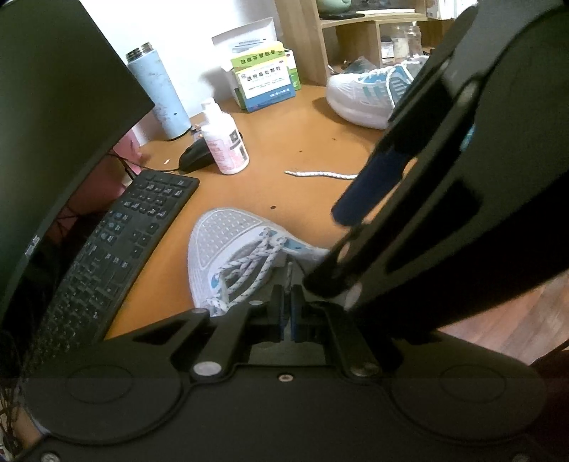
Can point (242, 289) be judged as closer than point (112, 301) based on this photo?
Yes

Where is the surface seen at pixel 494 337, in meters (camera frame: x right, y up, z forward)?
(0.801, -0.414, 0.720)

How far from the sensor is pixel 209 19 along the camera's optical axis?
430mm

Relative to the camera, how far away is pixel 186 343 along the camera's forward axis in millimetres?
73

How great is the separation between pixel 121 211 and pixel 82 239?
0.341 ft

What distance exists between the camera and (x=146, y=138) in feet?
1.791

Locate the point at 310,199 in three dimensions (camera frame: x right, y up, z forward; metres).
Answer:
(0.027, 0.035, 0.298)

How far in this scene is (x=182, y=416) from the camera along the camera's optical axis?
41 millimetres

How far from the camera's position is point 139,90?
1.043 ft

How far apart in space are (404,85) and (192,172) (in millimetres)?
328

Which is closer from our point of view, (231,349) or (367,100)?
(231,349)

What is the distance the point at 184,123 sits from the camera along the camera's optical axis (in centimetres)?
48.5

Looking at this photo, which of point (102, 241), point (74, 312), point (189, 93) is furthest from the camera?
point (189, 93)

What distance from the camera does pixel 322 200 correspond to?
29.2 centimetres

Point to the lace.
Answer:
(249,265)

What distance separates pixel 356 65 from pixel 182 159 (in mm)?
414

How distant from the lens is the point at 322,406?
0.153 feet

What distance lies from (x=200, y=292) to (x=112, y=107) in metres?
0.292
